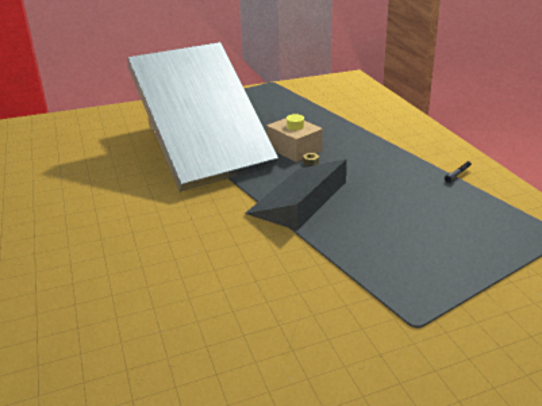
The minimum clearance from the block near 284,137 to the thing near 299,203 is 2.1 cm.
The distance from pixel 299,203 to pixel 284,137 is 18.0 cm.
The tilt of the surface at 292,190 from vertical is 64 deg.
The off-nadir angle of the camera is 58 deg.
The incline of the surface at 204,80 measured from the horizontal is 34 deg.
